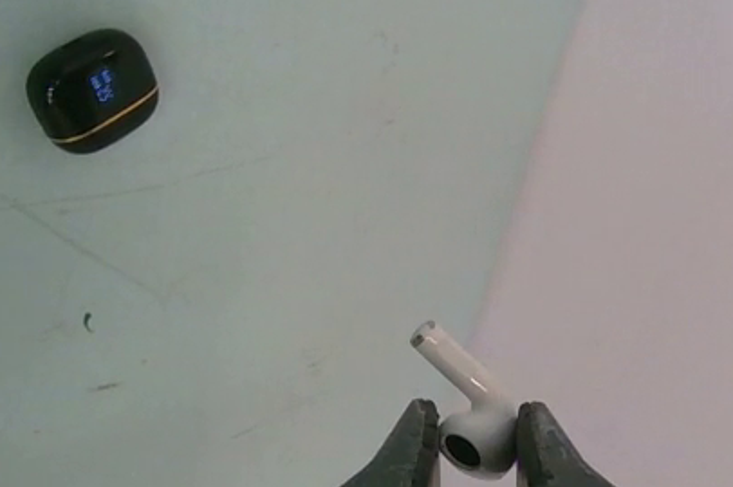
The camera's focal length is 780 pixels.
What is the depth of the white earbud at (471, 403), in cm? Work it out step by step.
True size: about 2.7 cm
Endpoints: (453, 339), (493, 477)
Apparent size = sqrt((493 - 453)^2 + (477 - 339)^2) = 144 px
Distance from the camera = focal length * true size / apparent size = 780 * 2.7 / 144 = 14.6 cm
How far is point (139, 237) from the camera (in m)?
0.402
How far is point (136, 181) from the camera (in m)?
0.383
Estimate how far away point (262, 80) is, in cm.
42.6
